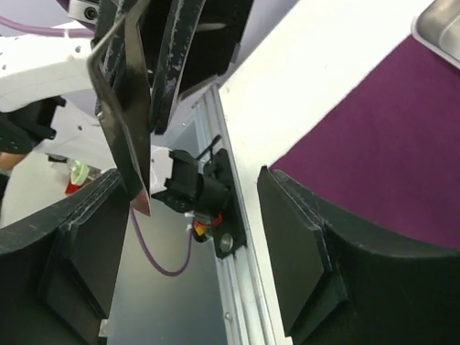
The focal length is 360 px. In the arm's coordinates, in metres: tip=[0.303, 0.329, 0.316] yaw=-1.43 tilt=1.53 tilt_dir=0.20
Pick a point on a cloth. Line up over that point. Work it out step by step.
Cloth: at (400, 153)
Spot straight below the gripper: right of the picture
Error right in the picture: about -0.032 m
Error up in the picture: about 0.139 m
Picture right, in the arm's axes = (cos(yaw), sin(yaw)) = (cos(-1.43), sin(-1.43)) = (0.140, -0.990)
Picture up, in the arm's axes = (-sin(yaw), cos(yaw)) = (0.990, 0.140)
Move = error right * picture right + error up * picture up = -0.032 * (0.140, -0.990) + 0.139 * (0.990, 0.140) = (0.133, 0.051) m
Target = tip + move = (0.303, 0.329) + (0.133, 0.051) = (0.436, 0.380) m
Distance to move = sqrt(0.133^2 + 0.051^2) = 0.142 m
Lined up already (within 0.02 m)? 0.142 >= 0.02, so no
